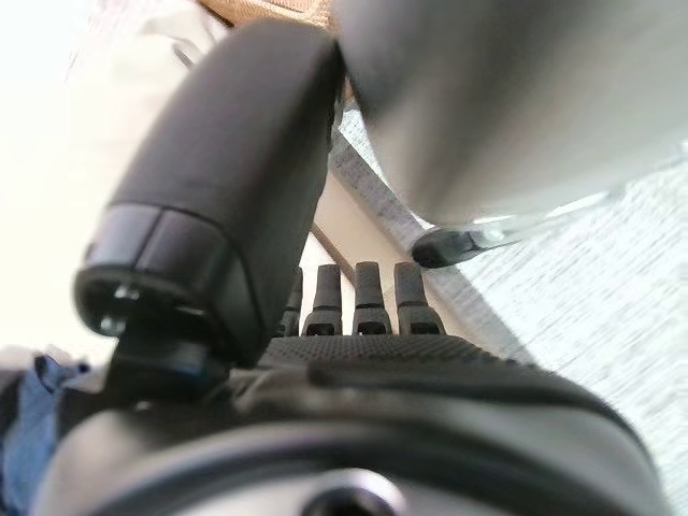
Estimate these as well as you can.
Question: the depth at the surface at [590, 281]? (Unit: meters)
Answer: About 0.515 meters from the camera.

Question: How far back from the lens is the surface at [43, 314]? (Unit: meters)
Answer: Roughly 0.370 meters.

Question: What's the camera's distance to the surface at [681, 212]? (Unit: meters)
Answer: Depth: 0.464 meters.

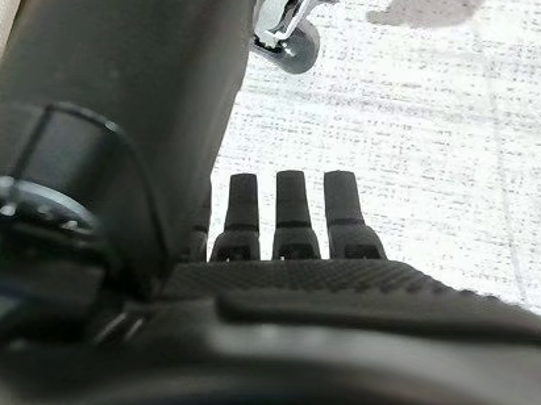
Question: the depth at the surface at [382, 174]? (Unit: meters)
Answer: About 0.563 meters from the camera.

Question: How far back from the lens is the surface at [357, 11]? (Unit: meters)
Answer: Roughly 0.541 meters.

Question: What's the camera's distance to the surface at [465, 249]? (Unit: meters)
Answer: Depth: 0.562 meters.

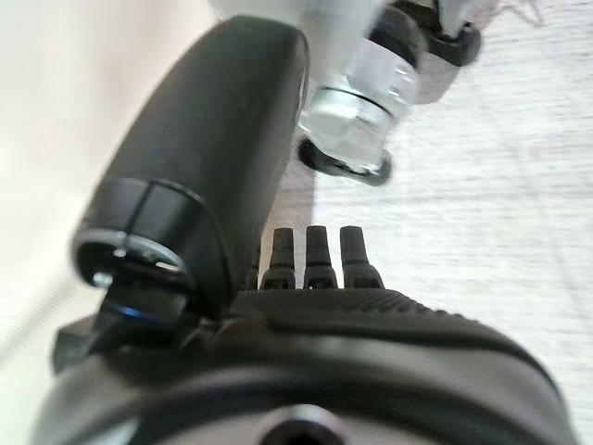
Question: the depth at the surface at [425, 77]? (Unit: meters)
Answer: About 0.526 meters from the camera.

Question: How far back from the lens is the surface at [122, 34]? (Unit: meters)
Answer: Roughly 0.308 meters.

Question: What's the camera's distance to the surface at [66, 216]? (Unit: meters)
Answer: Depth: 0.275 meters.

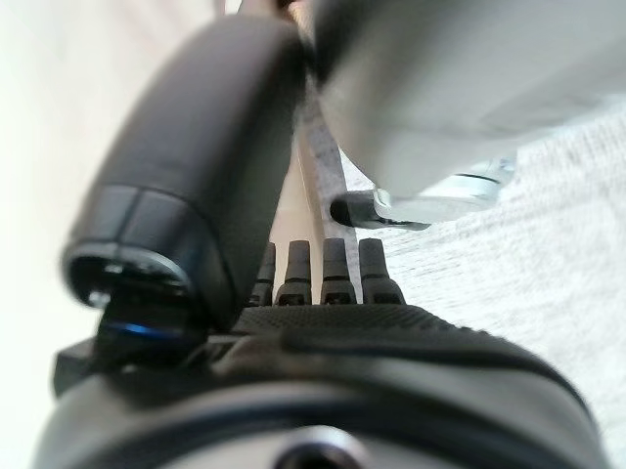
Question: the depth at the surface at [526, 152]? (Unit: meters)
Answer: About 0.500 meters from the camera.

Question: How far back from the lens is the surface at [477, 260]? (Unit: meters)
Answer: Roughly 0.525 meters.

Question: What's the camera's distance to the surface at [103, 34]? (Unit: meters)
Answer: Depth: 0.326 meters.

